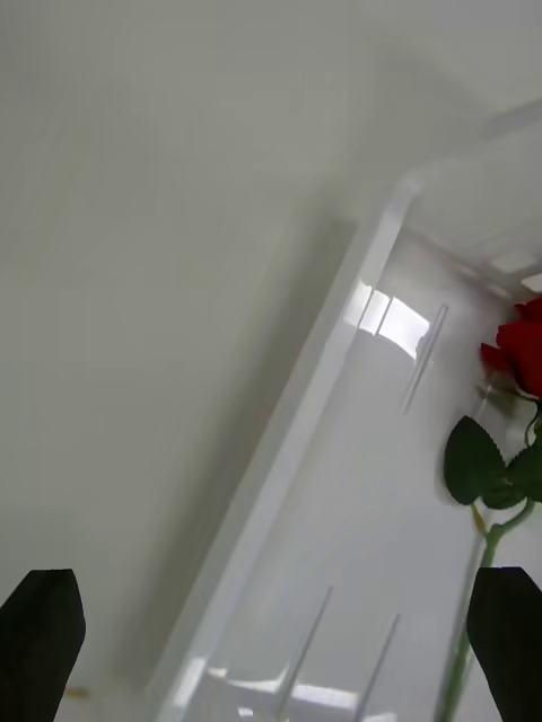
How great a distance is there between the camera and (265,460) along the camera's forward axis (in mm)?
218

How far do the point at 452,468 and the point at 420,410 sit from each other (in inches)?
1.54

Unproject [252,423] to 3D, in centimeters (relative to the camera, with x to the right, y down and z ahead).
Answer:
(-0.7, 3.4, 24.7)

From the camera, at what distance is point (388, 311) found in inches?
10.30

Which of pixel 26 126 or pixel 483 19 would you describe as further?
pixel 483 19

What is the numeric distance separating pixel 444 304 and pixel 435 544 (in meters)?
0.15

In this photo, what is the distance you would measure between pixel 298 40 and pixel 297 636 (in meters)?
0.34

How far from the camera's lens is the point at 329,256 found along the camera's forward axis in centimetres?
26.2

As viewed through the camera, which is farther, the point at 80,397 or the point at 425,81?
the point at 425,81

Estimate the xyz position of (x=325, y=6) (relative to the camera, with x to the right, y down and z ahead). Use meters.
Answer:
(0.037, -0.217, 0.267)

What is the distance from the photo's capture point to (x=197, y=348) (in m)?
0.24

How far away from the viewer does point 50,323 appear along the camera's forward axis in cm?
22.2

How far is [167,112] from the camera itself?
0.788 ft

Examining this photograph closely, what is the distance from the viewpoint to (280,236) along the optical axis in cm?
25.5

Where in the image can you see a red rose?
(526,350)

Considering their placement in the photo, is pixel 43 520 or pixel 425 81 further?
pixel 425 81

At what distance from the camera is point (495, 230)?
245 millimetres

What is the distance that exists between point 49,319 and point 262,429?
0.410 feet
